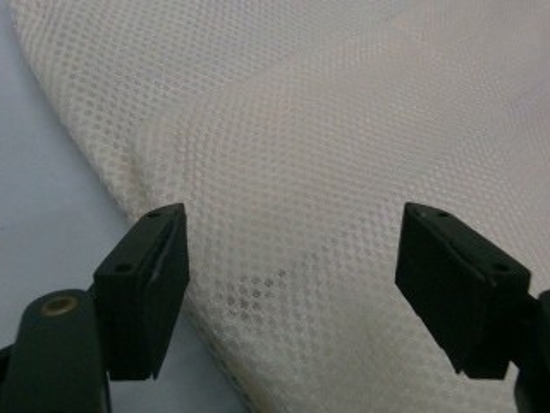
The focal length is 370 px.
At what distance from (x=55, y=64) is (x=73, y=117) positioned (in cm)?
2.6

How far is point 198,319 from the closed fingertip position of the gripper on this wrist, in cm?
3.9

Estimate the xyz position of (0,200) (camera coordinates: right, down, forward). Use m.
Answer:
(-0.097, -0.002, 0.126)

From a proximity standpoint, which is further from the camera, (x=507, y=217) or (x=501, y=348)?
(x=507, y=217)

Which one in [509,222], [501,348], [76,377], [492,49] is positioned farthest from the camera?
[492,49]

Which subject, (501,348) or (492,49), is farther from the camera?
(492,49)

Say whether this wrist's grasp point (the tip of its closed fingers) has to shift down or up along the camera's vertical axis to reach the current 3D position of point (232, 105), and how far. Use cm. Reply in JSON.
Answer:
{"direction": "up", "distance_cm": 5.3}

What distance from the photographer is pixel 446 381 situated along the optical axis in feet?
0.417

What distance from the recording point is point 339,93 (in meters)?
0.195

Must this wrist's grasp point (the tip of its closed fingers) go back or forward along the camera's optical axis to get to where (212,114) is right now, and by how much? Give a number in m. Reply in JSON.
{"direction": "forward", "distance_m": 0.048}

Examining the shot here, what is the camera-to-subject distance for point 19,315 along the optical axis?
11.5 centimetres

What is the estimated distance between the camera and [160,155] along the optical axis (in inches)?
5.63

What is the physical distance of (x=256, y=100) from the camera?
175 millimetres

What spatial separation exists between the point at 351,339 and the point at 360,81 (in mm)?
138

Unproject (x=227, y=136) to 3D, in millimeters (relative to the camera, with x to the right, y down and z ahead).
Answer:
(-20, -30, 159)

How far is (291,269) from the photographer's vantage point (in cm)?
13.2

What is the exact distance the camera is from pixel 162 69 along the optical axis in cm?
16.5

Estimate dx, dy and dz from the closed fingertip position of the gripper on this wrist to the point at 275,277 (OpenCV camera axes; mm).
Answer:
(-4, 16, 11)

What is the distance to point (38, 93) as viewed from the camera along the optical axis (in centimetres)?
14.6

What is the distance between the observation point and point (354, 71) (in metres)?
0.205

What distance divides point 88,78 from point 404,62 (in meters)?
0.172

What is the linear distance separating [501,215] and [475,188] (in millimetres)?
19

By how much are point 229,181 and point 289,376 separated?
0.073 meters

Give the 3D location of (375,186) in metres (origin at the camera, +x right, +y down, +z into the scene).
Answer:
(0.046, -0.009, 0.173)

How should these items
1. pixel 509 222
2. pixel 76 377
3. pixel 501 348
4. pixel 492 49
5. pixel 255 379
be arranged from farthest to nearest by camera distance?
1. pixel 492 49
2. pixel 509 222
3. pixel 255 379
4. pixel 501 348
5. pixel 76 377

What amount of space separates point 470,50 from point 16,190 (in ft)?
0.882

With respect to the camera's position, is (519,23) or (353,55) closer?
(353,55)
